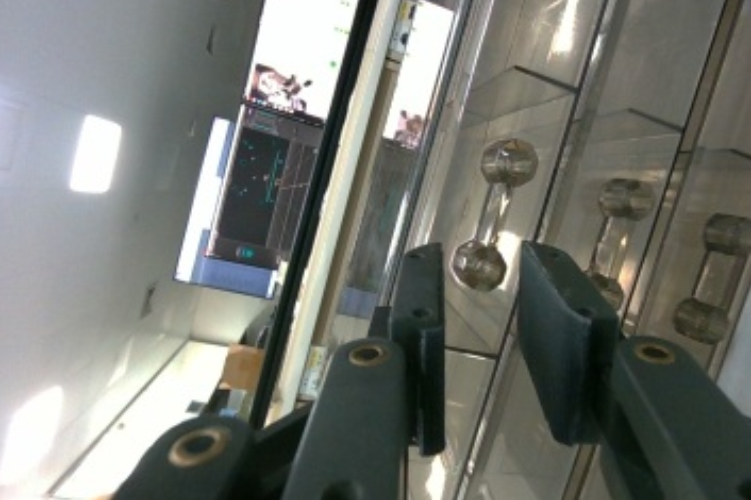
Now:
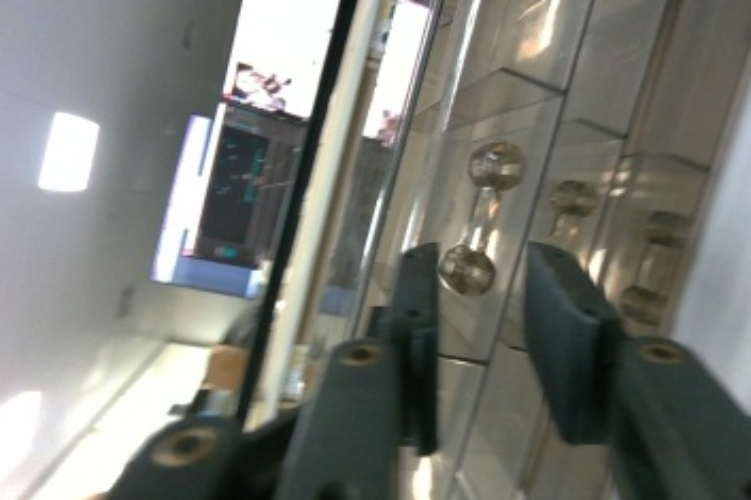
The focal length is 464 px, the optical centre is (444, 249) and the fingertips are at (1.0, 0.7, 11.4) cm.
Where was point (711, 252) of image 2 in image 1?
out of view
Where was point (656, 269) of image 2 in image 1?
[716, 279]
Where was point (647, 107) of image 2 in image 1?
[710, 96]
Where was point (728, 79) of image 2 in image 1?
out of view
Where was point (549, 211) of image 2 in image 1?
[596, 214]
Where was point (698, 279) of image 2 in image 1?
out of view
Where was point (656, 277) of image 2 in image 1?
[717, 289]
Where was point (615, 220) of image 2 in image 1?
[671, 223]
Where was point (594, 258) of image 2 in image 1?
[646, 266]
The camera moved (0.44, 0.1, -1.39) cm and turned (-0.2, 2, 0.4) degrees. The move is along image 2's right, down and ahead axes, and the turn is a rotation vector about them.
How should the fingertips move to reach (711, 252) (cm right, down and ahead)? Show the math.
Same point in image 1: out of view, so can't triangulate
Depth by eye ≈ 15.1 cm
Right of the camera = (x - centre x) * depth / focal length = (711 - 444) * 15.1 / 464 = 8.7 cm
Down from the camera = (y - centre y) * depth / focal length = (252 - 249) * 15.1 / 464 = 0.1 cm
Offset = (right, down, depth) - fingertips = (8.7, 0.1, 15.1) - (1.0, 0.7, 11.4) = (7.7, -0.6, 3.7) cm
Between the fingers? no
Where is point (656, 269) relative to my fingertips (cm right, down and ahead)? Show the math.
Same point in image 1: (716, 279)
Lens distortion: small
Corrected for the turn = (716, 279) rotated by (0.2, -2, -0.4) degrees = (695, 275)
Disparity in x = 695 - 656 = 39 px
Pixels from centre = 695 - 444 = 251 px
Depth = (focal length * move right - pixels from centre * move ahead) / disparity = (464 * 0.44 - 251 * (-1.39)) / 39 = (204.16 - (-348.89)) / 39 = 553.05 / 39 = 14.2 cm
Right of the camera = (x - centre x) * depth / focal length = (656 - 444) * 14.2 / 464 = 6.5 cm
Down from the camera = (y - centre y) * depth / focal length = (269 - 249) * 14.2 / 464 = 0.6 cm
Offset = (right, down, depth) - fingertips = (6.5, 0.6, 14.2) - (1.0, 0.7, 11.4) = (5.5, -0.1, 2.8) cm
Between the fingers? no
